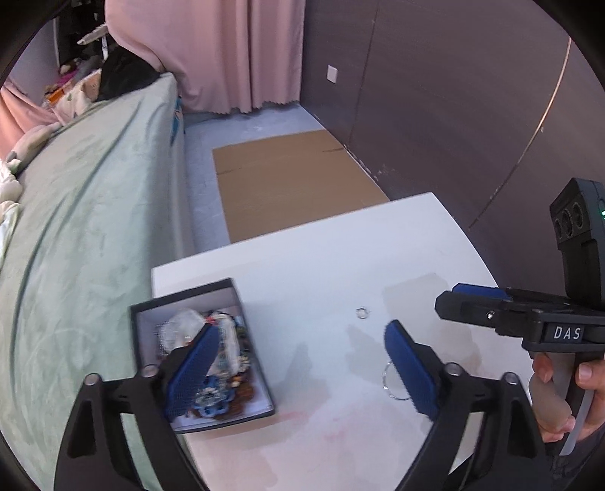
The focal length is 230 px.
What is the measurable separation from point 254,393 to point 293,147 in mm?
1203

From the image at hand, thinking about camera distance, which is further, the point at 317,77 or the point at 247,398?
the point at 317,77

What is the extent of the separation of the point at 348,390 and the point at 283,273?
14.6 cm

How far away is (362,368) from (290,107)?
173.2 centimetres

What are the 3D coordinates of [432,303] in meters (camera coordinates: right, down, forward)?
(0.161, 0.055, 0.253)

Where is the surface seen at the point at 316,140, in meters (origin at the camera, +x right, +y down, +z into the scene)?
(0.077, -0.670, 1.196)

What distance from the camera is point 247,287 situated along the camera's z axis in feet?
0.82

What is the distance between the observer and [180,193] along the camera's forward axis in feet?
2.06

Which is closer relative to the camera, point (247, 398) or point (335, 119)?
point (247, 398)

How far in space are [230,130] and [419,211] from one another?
1.32 m

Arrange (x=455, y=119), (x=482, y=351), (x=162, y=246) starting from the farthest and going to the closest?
(x=455, y=119), (x=162, y=246), (x=482, y=351)

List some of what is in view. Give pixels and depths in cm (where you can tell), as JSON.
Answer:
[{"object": "thin wire bangle", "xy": [395, 385]}, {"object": "dark wall", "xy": [453, 113], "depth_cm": 49.9}, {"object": "white table", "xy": [321, 272], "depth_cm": 26.8}, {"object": "small silver ring", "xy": [362, 312]}, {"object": "green cover", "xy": [83, 211]}, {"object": "flat cardboard sheet", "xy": [291, 181], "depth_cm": 100.0}]

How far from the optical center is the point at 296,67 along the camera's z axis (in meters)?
1.14

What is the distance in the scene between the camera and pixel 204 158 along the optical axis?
107.9 centimetres

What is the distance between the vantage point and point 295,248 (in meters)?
0.28

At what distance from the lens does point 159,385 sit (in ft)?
0.20

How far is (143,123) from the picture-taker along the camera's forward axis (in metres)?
0.48

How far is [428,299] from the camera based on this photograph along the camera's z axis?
255 mm
